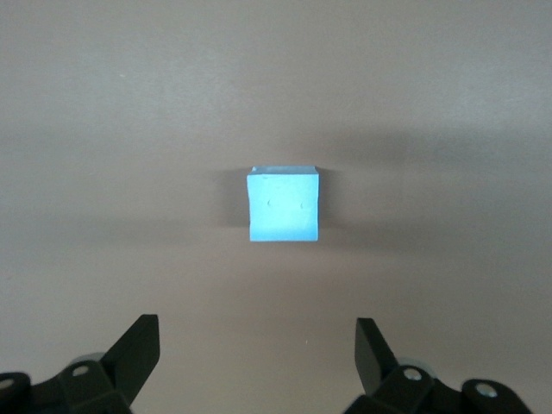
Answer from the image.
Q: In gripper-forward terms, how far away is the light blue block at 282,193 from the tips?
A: 5.1 inches
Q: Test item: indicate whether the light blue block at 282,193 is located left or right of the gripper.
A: right
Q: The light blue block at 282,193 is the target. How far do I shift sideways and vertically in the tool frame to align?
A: 0.5 inches right / 2.6 inches up
